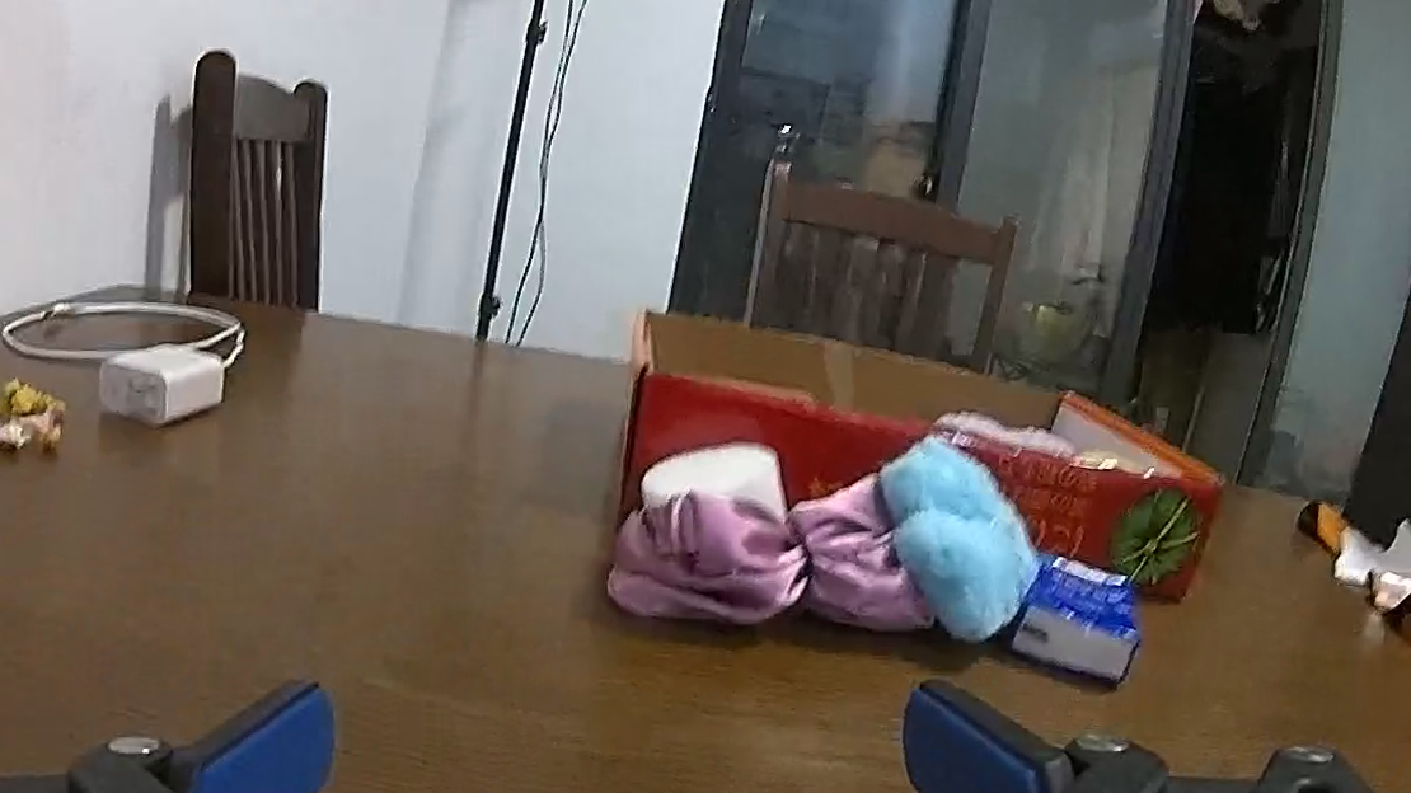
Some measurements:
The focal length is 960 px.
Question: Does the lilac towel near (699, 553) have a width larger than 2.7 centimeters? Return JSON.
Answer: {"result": true}

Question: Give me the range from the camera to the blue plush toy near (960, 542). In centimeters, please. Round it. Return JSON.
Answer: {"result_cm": 35}

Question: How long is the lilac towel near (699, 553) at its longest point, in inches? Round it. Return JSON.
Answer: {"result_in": 3}

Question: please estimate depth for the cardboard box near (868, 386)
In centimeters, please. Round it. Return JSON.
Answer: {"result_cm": 65}

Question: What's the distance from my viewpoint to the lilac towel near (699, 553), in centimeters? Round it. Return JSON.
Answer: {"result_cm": 34}

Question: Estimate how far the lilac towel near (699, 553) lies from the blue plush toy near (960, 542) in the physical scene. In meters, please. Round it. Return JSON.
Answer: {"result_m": 0.10}

